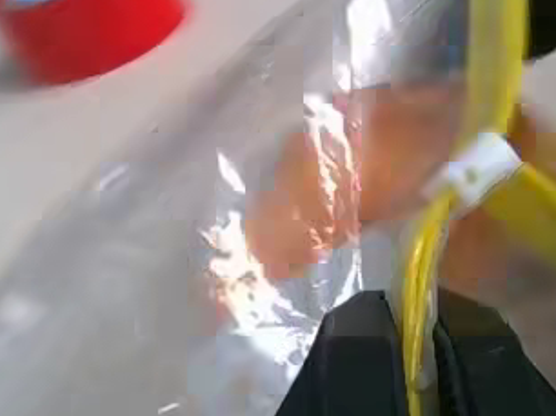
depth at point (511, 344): 0.074 m
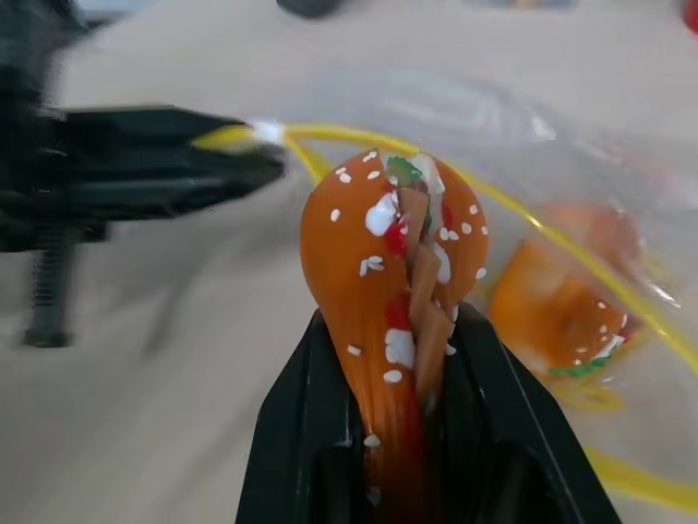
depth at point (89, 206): 0.133 m
